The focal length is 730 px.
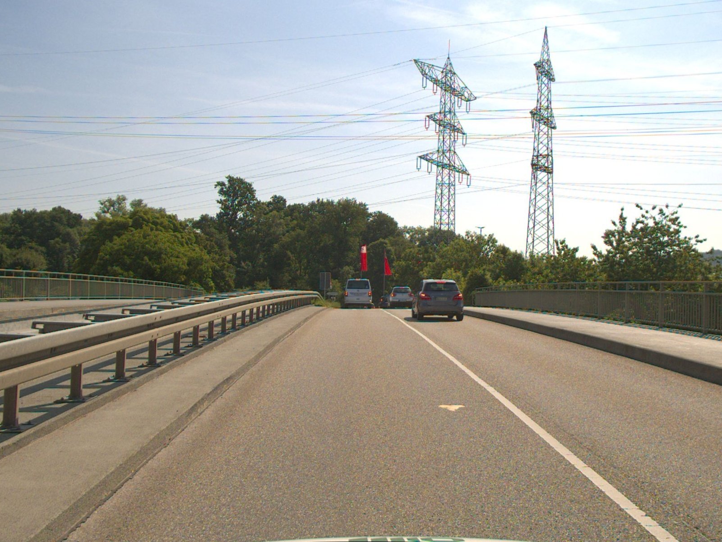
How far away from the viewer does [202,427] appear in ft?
23.0

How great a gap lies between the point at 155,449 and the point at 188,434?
2.92 ft

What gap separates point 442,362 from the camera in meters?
12.7

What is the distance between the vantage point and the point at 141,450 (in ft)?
18.6

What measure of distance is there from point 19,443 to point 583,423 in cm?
520

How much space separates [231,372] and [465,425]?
12.5 feet

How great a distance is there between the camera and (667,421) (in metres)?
7.59

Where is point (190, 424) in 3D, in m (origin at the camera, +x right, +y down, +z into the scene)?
(-1.67, 1.43, 7.16)

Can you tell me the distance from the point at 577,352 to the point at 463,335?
191 inches

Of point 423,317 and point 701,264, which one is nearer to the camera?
point 423,317

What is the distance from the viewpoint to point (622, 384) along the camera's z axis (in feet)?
33.5

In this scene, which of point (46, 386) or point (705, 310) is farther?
point (705, 310)

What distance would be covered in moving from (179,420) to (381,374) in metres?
4.66

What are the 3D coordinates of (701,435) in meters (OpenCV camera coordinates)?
(3.24, 1.49, 6.91)

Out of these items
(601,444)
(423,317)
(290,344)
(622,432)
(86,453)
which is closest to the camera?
(86,453)

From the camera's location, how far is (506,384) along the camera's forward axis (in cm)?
1008

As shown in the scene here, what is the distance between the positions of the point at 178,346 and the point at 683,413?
7736 mm

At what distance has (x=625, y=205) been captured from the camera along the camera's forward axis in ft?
144

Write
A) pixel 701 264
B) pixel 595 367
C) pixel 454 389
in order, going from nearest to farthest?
pixel 454 389, pixel 595 367, pixel 701 264

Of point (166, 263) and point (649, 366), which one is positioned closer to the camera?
point (649, 366)

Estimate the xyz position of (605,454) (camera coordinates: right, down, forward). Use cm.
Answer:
(205, 147, 612)

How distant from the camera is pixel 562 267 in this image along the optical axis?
46.1 metres

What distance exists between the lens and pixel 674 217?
135ft
